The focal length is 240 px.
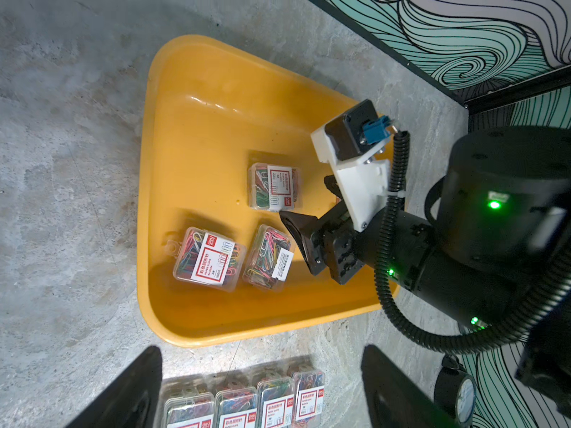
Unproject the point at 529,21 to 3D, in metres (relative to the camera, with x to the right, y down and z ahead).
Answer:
(0.431, -0.323, 0.486)

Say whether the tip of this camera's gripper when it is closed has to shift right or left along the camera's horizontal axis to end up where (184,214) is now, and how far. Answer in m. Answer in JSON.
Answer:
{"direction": "left", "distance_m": 0.102}

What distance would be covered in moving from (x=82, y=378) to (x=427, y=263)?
12.07 inches

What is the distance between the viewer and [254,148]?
1.002 ft

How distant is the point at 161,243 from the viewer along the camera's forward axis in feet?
0.78

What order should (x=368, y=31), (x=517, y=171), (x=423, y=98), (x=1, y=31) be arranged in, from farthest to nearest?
1. (x=423, y=98)
2. (x=368, y=31)
3. (x=1, y=31)
4. (x=517, y=171)

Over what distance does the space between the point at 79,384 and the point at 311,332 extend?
0.28 m

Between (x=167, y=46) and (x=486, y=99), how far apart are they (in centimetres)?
80.8

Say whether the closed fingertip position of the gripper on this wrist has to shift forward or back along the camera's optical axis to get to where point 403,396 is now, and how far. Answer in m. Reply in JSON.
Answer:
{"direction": "back", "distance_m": 0.023}

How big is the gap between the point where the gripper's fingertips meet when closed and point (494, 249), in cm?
13.9

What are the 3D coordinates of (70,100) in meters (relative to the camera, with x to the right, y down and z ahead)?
(-0.192, -0.095, 0.197)

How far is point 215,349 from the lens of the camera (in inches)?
10.76

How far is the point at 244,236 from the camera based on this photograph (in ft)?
0.97

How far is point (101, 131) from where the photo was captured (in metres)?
0.21

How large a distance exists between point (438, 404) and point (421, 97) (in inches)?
24.29

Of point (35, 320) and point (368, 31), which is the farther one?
point (368, 31)

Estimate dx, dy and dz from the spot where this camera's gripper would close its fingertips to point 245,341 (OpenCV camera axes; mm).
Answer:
(-42, 99, 204)

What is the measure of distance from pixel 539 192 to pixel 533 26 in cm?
58.8

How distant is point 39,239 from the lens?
0.596 ft

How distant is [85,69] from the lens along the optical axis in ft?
0.67

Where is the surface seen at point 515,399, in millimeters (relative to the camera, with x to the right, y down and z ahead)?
(533, 406, 613)

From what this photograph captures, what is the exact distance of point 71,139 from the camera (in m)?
0.20

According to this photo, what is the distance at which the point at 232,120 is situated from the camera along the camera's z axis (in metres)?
0.29

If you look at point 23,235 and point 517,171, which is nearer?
point 517,171

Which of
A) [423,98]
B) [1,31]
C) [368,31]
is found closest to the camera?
[1,31]

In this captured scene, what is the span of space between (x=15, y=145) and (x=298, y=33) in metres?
0.35

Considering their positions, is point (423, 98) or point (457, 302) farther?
point (423, 98)
